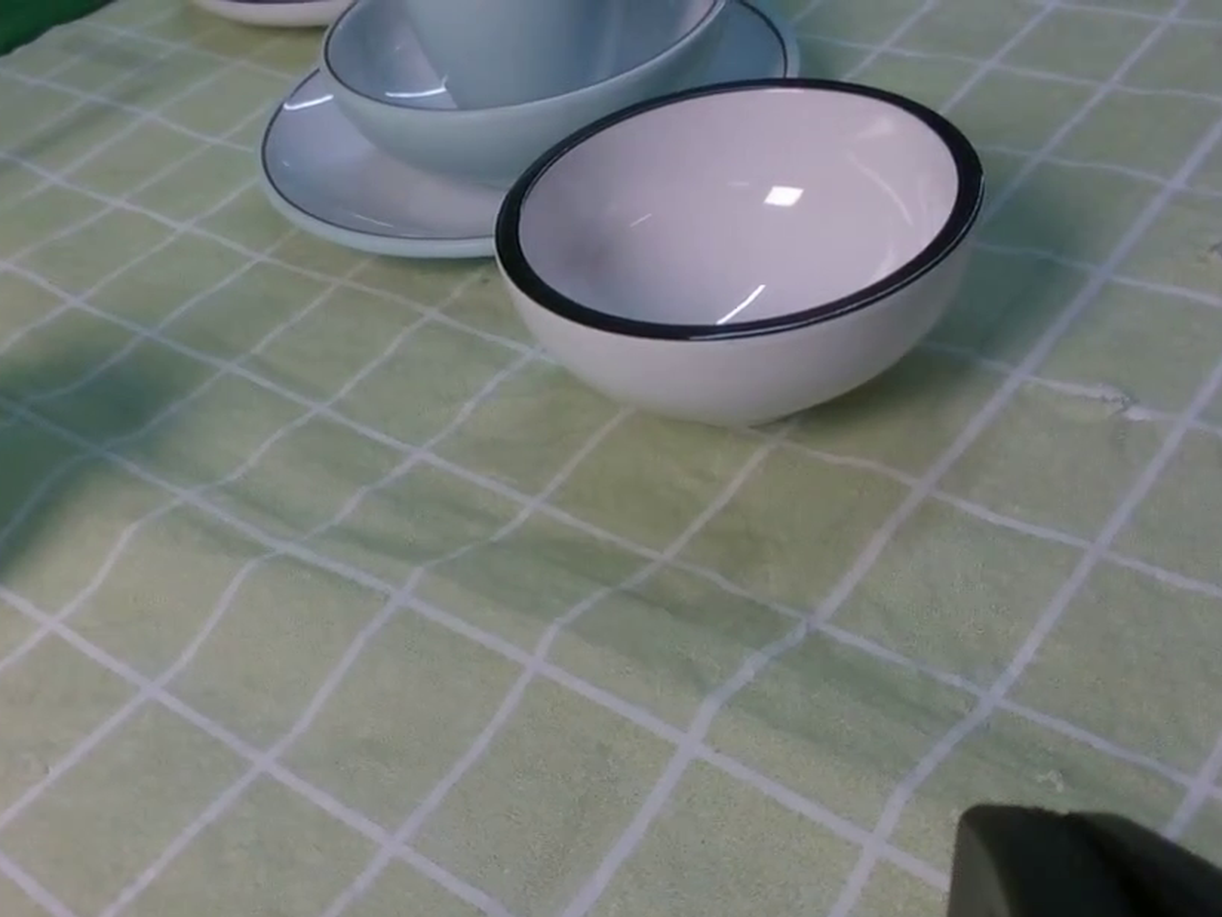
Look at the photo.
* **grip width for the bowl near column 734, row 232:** 110mm
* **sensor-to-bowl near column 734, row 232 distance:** 352mm
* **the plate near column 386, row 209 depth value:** 427mm
